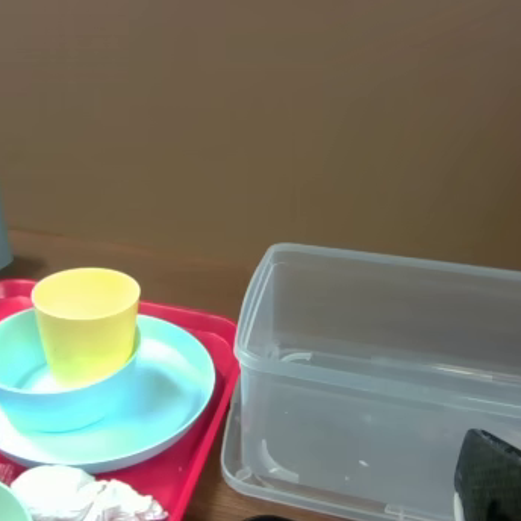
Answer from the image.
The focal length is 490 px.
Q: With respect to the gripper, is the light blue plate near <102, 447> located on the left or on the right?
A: Left
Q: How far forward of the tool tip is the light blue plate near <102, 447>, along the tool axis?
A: 18 cm
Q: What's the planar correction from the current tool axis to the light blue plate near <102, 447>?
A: Left: 8 cm, down: 18 cm
